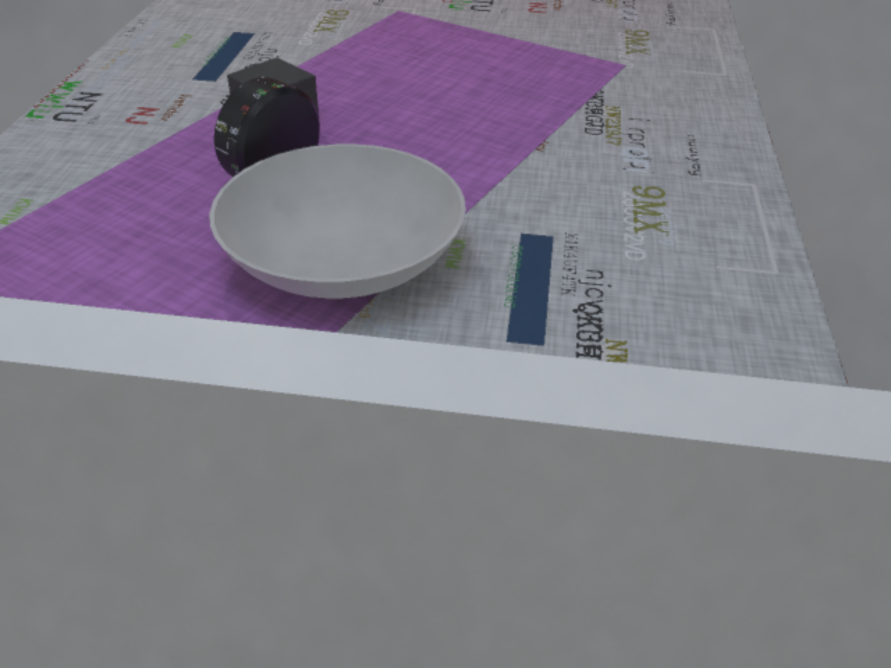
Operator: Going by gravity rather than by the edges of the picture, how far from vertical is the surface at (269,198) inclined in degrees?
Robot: about 42 deg
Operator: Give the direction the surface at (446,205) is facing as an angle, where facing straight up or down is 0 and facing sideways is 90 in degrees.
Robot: about 58 deg
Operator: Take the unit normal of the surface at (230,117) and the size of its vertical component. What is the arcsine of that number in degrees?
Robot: about 40 deg
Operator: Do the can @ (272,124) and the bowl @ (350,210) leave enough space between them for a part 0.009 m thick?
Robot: yes
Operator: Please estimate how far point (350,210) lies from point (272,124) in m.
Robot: about 0.088 m
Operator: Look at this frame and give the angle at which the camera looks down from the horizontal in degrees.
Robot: about 41 deg
